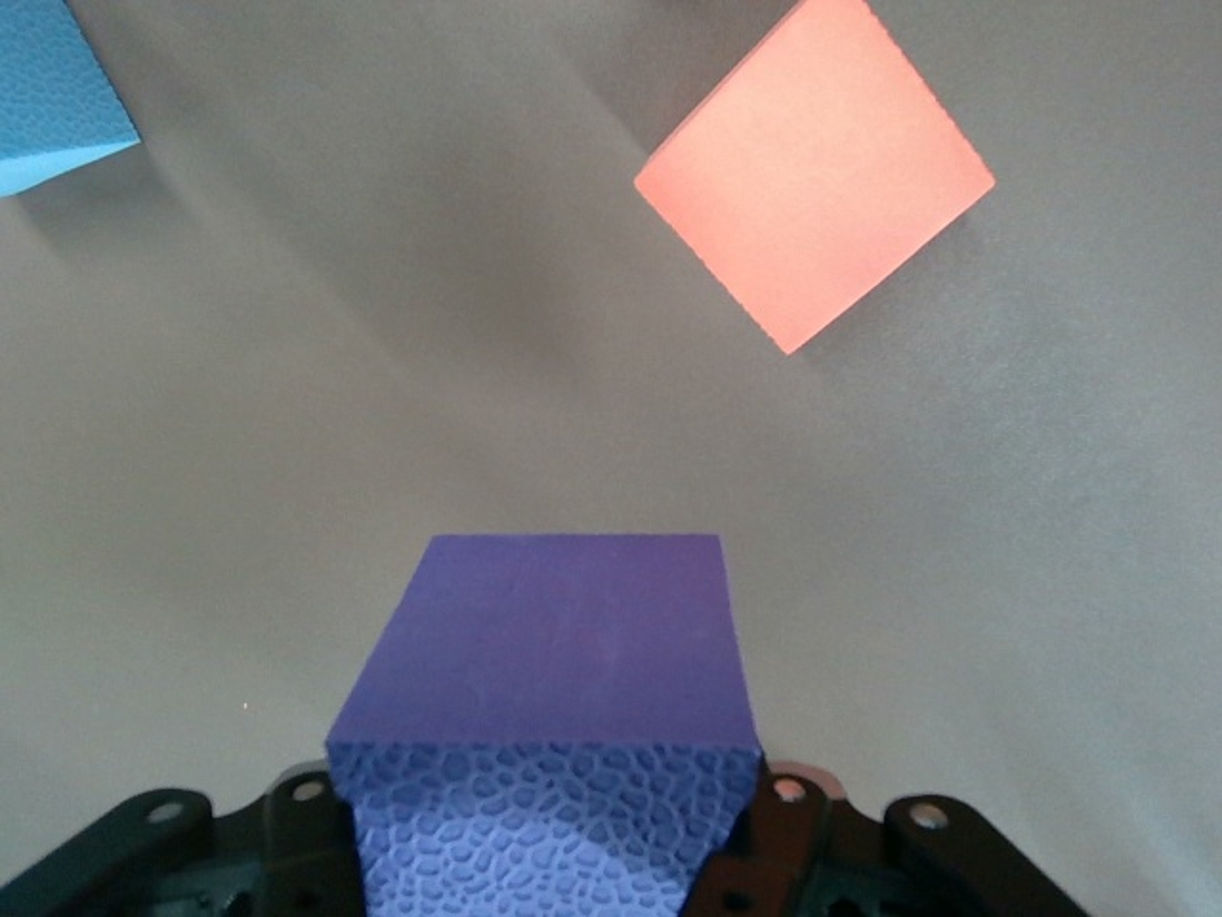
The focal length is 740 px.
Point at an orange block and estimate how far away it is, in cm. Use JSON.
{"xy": [821, 163], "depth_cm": 17.1}
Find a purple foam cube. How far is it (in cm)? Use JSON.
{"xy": [545, 746], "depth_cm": 9.9}
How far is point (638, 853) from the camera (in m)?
0.104
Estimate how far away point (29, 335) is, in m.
0.292
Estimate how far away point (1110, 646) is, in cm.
29.8
